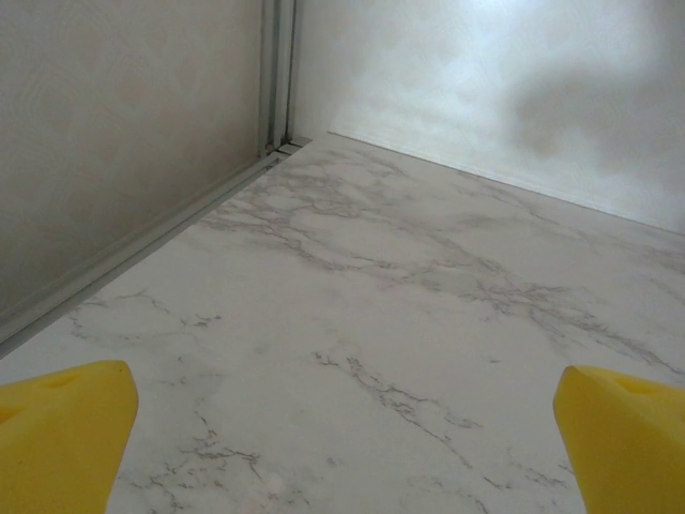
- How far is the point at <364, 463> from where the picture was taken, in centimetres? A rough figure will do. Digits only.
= 20
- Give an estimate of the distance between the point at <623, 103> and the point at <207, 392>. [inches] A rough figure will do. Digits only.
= 17
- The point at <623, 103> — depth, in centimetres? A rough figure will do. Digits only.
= 40
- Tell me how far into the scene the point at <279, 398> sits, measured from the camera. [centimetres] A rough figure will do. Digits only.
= 22
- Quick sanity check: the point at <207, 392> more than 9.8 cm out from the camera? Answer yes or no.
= yes
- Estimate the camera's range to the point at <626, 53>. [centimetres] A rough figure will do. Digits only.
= 38
